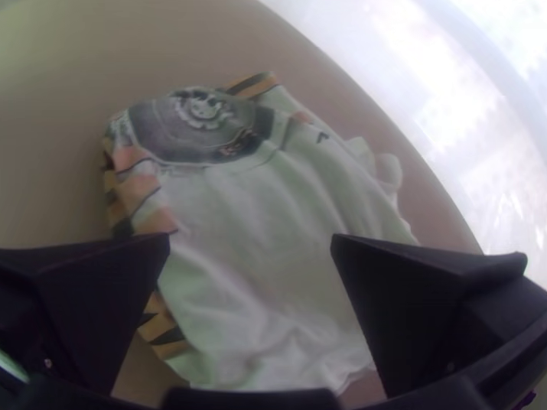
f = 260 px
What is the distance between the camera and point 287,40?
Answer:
about 356 millimeters
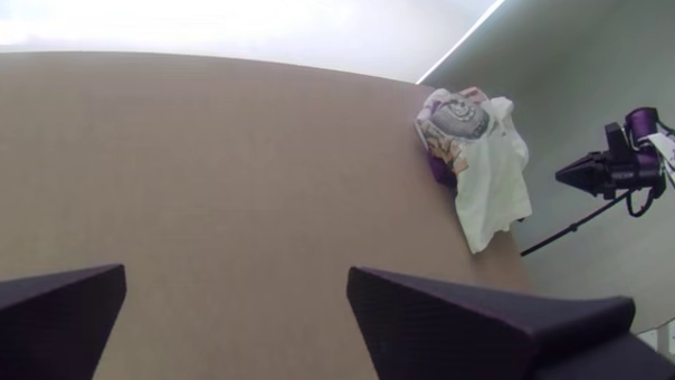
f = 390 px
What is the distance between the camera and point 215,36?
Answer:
about 778 millimeters
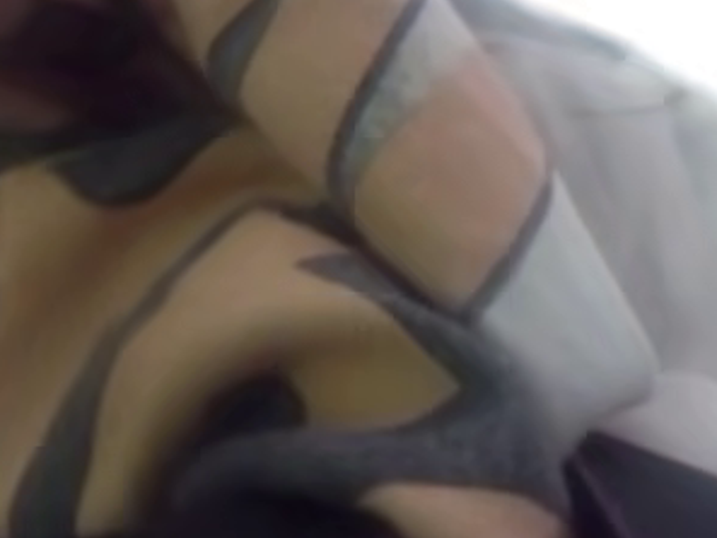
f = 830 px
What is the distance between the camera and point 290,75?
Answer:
about 88 millimeters
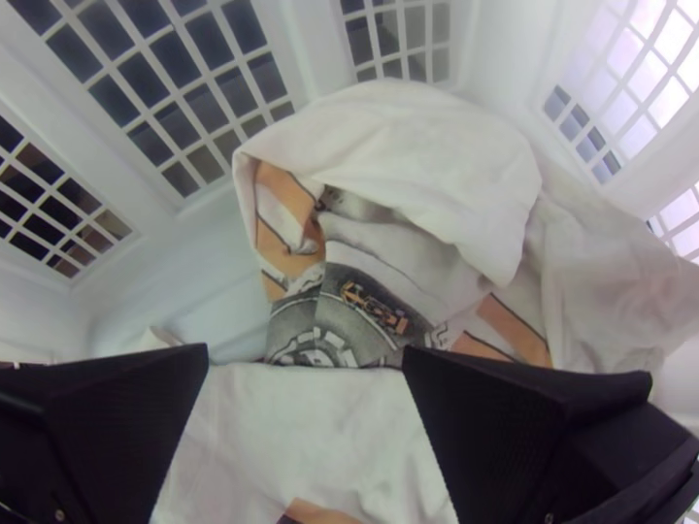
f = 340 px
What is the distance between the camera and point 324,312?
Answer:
about 190 millimeters
